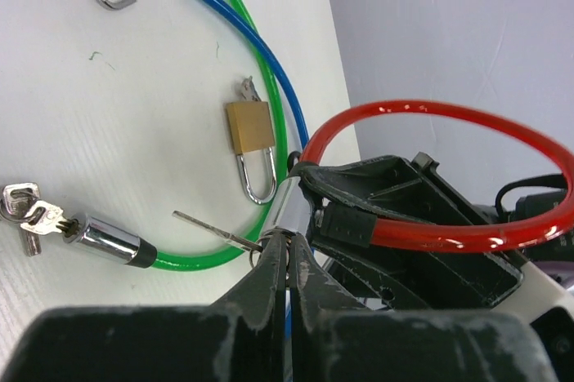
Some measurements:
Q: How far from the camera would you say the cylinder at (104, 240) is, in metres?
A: 0.210
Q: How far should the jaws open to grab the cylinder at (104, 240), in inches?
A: 0.8
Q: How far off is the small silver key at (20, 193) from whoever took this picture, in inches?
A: 7.4
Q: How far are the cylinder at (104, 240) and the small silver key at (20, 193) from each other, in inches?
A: 1.9
